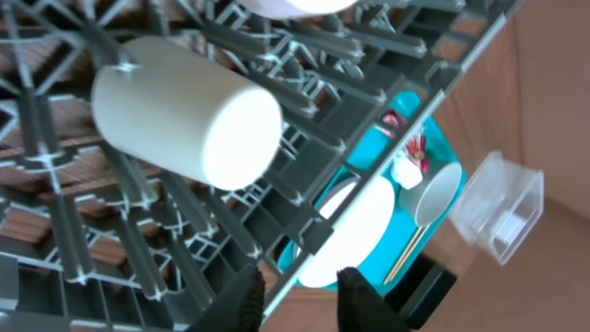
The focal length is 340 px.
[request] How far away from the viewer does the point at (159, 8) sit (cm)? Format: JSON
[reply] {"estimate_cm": 20.9}
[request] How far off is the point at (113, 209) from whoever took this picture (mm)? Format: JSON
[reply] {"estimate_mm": 273}
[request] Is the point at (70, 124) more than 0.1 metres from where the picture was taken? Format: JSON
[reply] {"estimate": true}
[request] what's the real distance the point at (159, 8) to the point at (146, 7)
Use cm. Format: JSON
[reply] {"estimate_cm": 1.1}
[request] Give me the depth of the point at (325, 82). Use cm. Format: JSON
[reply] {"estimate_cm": 33.1}
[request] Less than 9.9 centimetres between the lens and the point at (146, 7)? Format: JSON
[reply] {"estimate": false}
